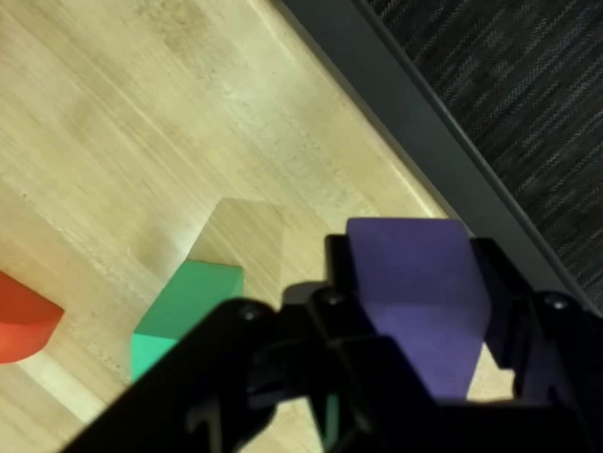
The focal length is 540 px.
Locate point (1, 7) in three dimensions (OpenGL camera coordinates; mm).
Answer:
(-155, 114, -283)

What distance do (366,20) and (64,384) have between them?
3.518ft

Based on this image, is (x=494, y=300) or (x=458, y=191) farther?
(x=458, y=191)

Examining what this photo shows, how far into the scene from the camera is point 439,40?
122.3 cm

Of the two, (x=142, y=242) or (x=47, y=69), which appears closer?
(x=47, y=69)

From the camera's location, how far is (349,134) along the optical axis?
0.928 ft

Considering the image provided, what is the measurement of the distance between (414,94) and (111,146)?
3.532ft

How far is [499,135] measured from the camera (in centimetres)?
128.8

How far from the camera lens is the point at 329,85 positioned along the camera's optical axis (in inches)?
10.83

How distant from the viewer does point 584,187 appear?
1.308 metres

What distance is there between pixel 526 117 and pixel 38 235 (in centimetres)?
118.3

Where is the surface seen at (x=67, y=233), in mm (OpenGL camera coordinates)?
(-141, -4, -332)

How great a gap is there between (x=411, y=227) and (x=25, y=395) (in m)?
0.343

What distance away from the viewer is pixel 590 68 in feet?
3.923

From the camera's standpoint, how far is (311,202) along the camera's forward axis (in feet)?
0.987

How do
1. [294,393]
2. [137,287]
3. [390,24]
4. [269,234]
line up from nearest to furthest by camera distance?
1. [294,393]
2. [269,234]
3. [137,287]
4. [390,24]

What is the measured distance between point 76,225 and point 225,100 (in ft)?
0.405

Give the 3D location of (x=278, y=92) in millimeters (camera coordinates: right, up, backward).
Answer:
(-12, 69, -279)

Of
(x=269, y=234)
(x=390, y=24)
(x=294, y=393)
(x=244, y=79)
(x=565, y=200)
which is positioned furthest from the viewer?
(x=565, y=200)

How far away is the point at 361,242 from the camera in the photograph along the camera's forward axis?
16.0 cm

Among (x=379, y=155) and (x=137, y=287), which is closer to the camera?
(x=379, y=155)

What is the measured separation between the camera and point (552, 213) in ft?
4.408

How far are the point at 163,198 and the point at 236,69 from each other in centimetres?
8.6
